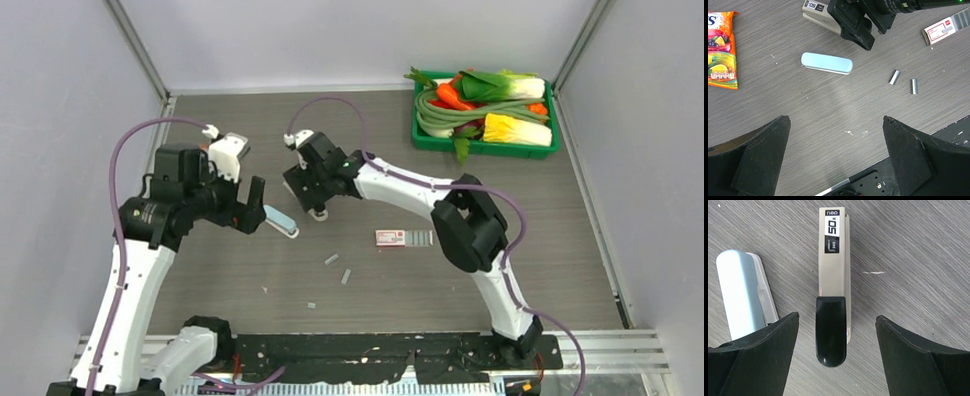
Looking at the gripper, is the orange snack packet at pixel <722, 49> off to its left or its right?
Aligning the TCP with the orange snack packet at pixel <722, 49> requires a shift to the left.
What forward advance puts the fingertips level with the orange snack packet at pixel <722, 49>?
Along the tool axis, the orange snack packet at pixel <722, 49> sits beyond the tool tip by 20.3 centimetres.
